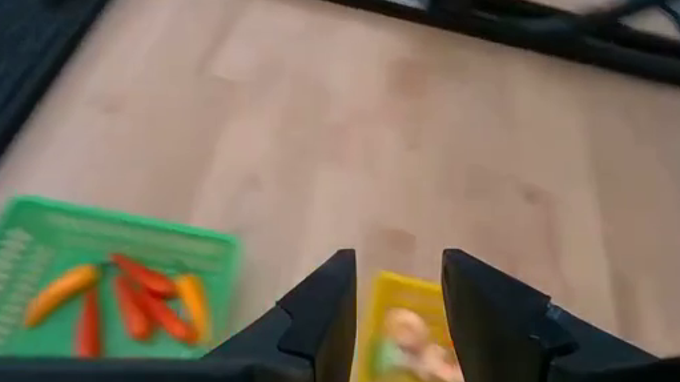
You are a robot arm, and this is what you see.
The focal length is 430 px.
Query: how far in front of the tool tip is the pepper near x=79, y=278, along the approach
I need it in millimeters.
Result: Approx. 159 millimeters.
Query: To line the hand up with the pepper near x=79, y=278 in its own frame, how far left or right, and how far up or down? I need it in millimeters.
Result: The in-plane displacement from the gripper axis to the pepper near x=79, y=278 amounts to 203 millimeters left and 94 millimeters down.
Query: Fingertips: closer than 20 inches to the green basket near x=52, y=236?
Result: Yes
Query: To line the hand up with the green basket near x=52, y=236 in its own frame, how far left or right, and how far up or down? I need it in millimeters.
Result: To center the green basket near x=52, y=236 on the tool axis, the gripper moves 228 millimeters left and 70 millimeters down.
